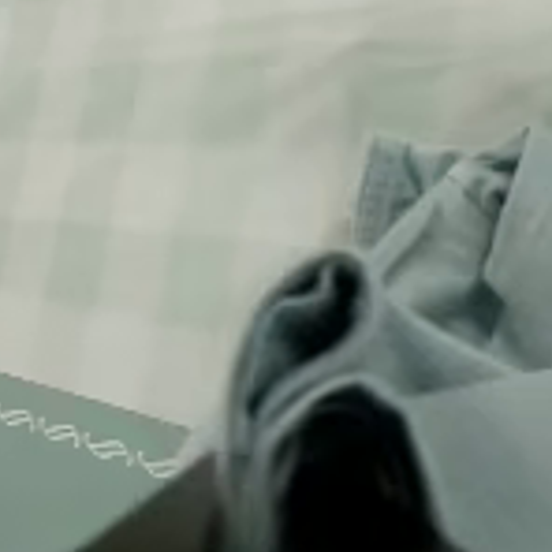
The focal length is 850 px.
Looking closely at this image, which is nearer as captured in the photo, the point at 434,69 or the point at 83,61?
the point at 434,69

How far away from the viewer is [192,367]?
347mm

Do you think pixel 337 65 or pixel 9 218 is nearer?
pixel 337 65

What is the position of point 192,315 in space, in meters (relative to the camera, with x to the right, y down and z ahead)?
(-0.035, 0.016, 0.353)

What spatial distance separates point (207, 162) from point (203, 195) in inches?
0.56

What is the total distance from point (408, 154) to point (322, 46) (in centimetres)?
6.2

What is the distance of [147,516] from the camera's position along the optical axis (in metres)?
0.146

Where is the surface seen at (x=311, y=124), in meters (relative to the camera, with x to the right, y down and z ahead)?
(0.013, -0.057, 0.325)

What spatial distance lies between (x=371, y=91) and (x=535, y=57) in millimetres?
61

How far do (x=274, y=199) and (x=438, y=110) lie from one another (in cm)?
7.4

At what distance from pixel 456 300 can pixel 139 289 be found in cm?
15.7

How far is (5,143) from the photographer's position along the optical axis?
0.469 meters

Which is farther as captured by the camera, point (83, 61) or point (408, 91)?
point (83, 61)

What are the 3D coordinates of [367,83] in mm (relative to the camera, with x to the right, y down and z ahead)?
(33, -69, 310)

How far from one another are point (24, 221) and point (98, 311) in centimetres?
8.4

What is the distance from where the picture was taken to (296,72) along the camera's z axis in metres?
0.334

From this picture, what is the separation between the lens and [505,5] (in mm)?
279

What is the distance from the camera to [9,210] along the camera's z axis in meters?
0.455

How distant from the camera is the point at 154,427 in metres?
0.355

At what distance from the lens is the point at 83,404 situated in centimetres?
38.7

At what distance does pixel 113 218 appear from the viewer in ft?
1.301
